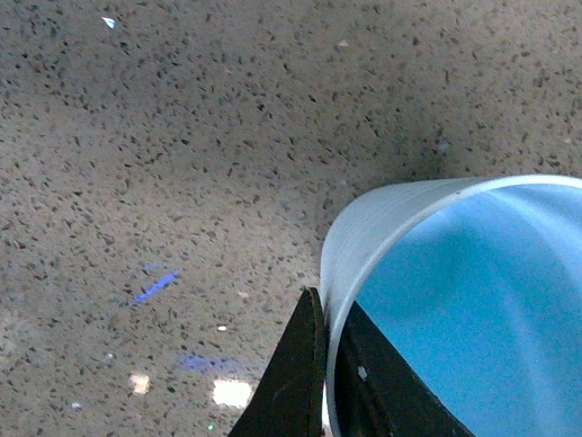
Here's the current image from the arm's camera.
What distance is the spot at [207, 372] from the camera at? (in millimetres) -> approx. 170 mm
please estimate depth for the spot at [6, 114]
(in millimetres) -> approx. 150 mm
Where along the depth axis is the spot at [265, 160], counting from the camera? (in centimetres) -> approx. 16.2 cm
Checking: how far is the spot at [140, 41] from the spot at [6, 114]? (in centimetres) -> approx. 5.2 cm
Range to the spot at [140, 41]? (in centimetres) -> approx. 15.2 cm
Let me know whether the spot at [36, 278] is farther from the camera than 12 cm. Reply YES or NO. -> YES
